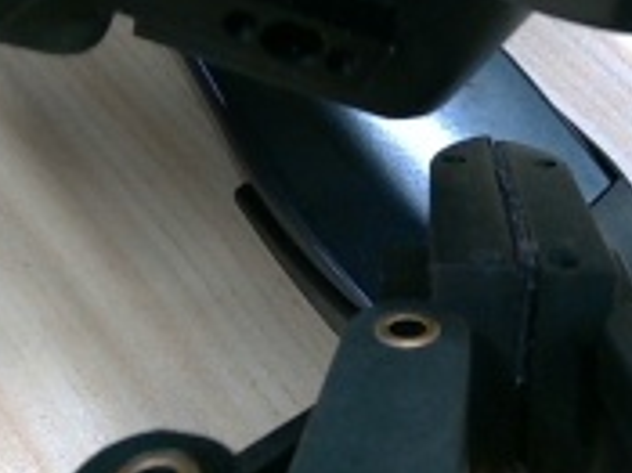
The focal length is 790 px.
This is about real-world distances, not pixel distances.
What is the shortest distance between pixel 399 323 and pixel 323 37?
3.0cm

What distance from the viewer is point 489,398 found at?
0.083 m

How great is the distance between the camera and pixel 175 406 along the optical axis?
0.398 feet

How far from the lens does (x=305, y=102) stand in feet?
0.403

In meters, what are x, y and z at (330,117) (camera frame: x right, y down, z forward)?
(0.003, -0.019, 0.122)

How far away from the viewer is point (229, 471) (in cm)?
6.6

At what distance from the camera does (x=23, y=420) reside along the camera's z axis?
122 millimetres

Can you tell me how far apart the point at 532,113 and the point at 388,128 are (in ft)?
0.076

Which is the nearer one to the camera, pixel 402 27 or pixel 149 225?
pixel 402 27

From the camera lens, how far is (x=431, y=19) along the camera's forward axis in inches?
2.63

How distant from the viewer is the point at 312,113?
12.2 cm

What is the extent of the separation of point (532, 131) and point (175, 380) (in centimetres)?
6.6

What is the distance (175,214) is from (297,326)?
0.028 metres

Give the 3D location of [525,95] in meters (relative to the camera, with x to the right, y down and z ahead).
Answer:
(0.034, -0.022, 0.121)

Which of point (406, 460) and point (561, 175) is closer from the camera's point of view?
point (406, 460)

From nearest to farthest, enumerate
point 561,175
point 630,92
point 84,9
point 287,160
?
point 84,9
point 561,175
point 287,160
point 630,92

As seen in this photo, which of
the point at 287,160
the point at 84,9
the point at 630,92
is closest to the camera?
the point at 84,9

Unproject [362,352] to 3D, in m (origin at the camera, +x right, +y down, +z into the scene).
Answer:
(0.005, 0.011, 0.076)

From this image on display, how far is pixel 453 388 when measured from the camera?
0.229ft

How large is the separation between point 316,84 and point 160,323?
0.214 feet

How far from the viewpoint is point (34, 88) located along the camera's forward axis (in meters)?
0.144

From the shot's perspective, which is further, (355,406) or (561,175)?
(561,175)
